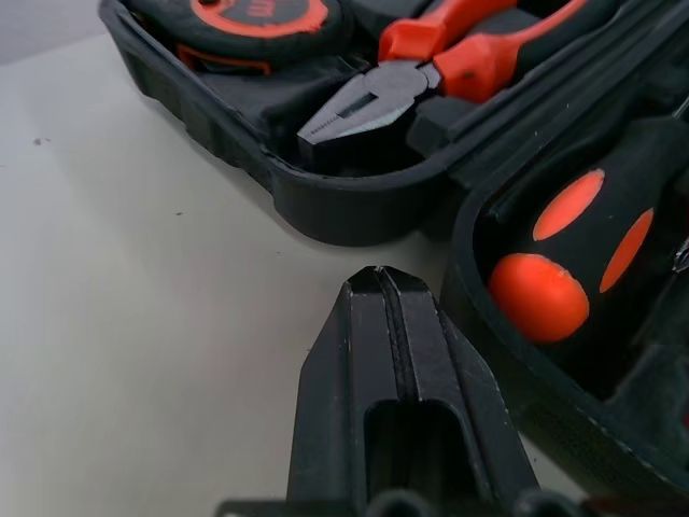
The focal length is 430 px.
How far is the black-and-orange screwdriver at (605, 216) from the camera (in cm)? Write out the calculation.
Actual size ≈ 2.2 cm
Edges: (573, 182), (639, 251)
Apparent size = √((639 - 573)² + (251 - 182)²) = 95 px
Distance = focal length · actual size / apparent size = 430 · 2.2 / 95 = 10.0 cm
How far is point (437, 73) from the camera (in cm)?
12.9
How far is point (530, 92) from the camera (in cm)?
12.2
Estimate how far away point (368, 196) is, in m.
0.10
